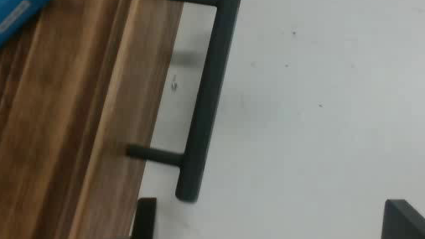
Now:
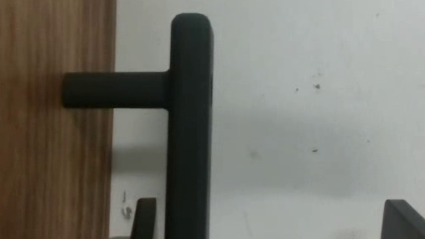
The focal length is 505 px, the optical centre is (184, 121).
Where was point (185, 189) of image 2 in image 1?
[220, 35]
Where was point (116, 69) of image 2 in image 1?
[183, 8]
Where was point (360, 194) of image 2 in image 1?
[308, 92]
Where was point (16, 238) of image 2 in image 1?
[144, 30]
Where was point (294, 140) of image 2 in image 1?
[277, 59]
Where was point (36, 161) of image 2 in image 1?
[155, 7]
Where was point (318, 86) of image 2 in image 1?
[295, 33]
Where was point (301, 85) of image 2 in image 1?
[285, 31]
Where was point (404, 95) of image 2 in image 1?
[340, 43]
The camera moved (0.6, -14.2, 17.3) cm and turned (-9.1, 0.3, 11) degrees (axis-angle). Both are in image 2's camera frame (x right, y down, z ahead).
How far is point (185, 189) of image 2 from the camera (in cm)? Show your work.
Same point in image 1: (220, 35)
Lens distortion: small
With the camera's turn undone = (220, 35) rotated by (9.1, -0.3, -11) degrees = (193, -55)
Parallax in y = -55 - 189 = -244 px
Pixels from centre = -55 - 121 = -176 px
Depth = (focal length × move down - pixels from centre × move ahead) / parallax = (505 × (-14.2) - (-176) × 17.3) / (-244) = (-7171 - (-3044.8)) / (-244) = -4126.2 / (-244) = 16.9 cm
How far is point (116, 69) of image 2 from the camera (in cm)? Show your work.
Same point in image 1: (183, 8)
Lens distortion: small
With the camera's turn undone = (183, 8) rotated by (9.1, -0.3, -11) degrees = (150, -77)
Parallax in y = -77 - 69 = -146 px
Pixels from centre = -77 - 121 = -198 px
Depth = (focal length × move down - pixels from centre × move ahead) / parallax = (505 × (-14.2) - (-198) × 17.3) / (-146) = (-7171 - (-3425.4)) / (-146) = -3745.6 / (-146) = 25.7 cm
